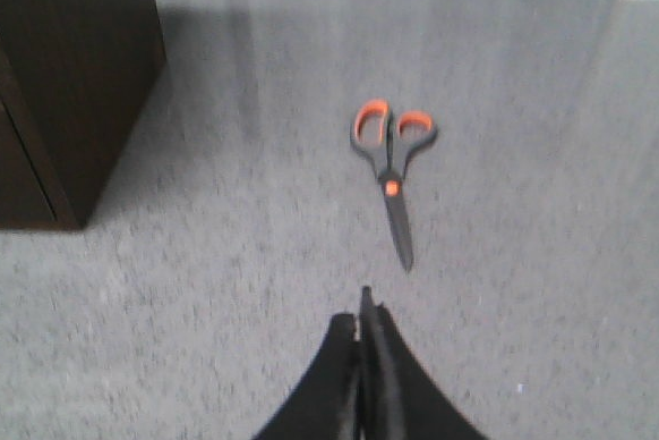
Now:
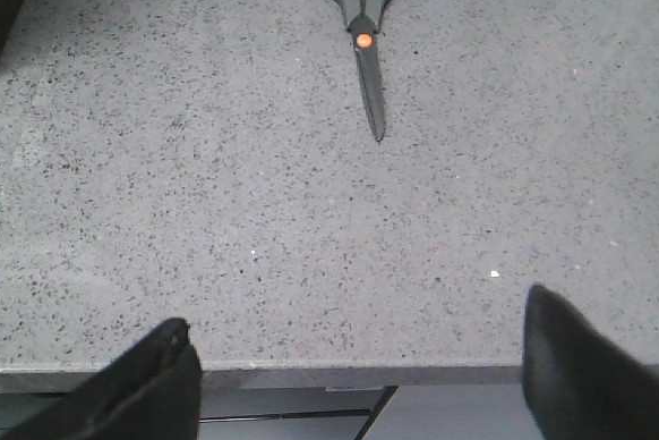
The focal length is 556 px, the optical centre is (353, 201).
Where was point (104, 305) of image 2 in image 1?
[171, 420]
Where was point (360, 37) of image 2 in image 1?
[388, 186]
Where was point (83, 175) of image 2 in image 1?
[156, 307]
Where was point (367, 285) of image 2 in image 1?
hidden
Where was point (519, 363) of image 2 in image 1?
out of view
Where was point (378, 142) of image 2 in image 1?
[407, 272]
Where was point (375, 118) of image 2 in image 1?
[403, 252]
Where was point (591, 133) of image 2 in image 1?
[599, 259]
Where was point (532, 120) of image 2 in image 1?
[544, 249]
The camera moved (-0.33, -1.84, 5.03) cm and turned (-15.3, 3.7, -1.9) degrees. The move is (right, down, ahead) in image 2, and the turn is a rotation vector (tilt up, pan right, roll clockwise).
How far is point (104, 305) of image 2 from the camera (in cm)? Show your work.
In image 1: (171, 420)
Lens distortion: small
Corrected for the turn = (171, 420) rotated by (15.3, -3.7, 1.9) degrees = (139, 258)
Parallax in y = 258 − 305 = -47 px
Pixels from centre = 258 − 201 = 57 px
Depth = (focal length × move down − pixels from centre × move ahead) ÷ parallax = (556 × (-1.84) − 57 × 5.03) ÷ (-47) = (-1023.04 − 286.71) ÷ (-47) = -1309.75 ÷ (-47) = 27.9 cm
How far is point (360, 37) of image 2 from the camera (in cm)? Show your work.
In image 1: (388, 186)
Lens distortion: small
Corrected for the turn = (388, 186) rotated by (15.3, -3.7, 1.9) degrees = (356, 33)
Parallax in x = 356 − 360 = -4 px, too small to triangulate
Estimated depth ≈ 38.0 cm
